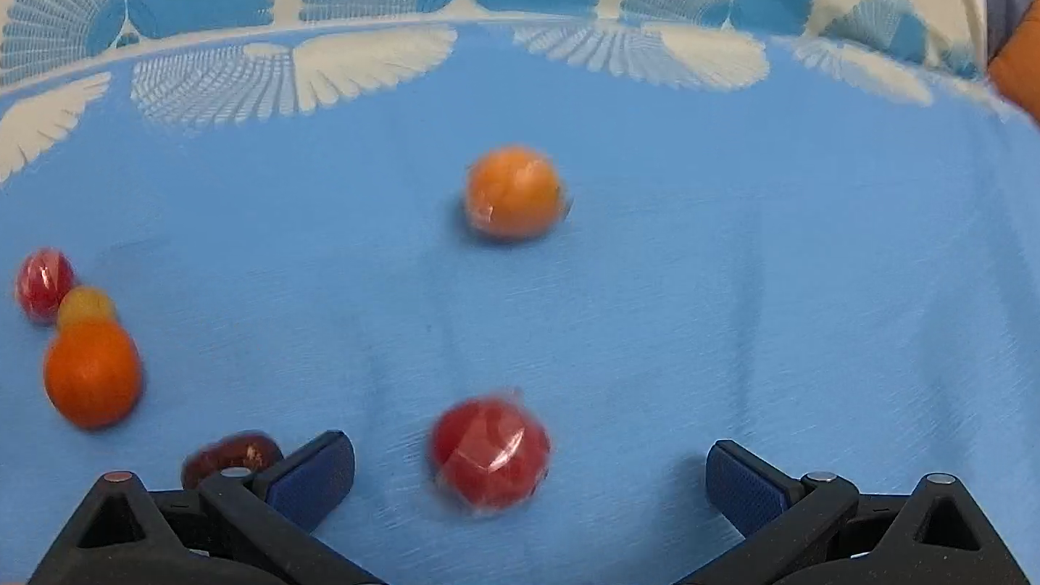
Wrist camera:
If a robot mixed up left and right and fetched what it thought was the right one of the plastic-wrapped red fruit at pixel 489,448 and the orange fruit at pixel 90,363 in this image, which would it bring, the plastic-wrapped red fruit at pixel 489,448 or the orange fruit at pixel 90,363?
A) the plastic-wrapped red fruit B) the orange fruit
B)
Hit the orange fruit at pixel 90,363 sideways toward the nearest side edge of the frame. Which way is that, right or left?
A) left B) right
A)
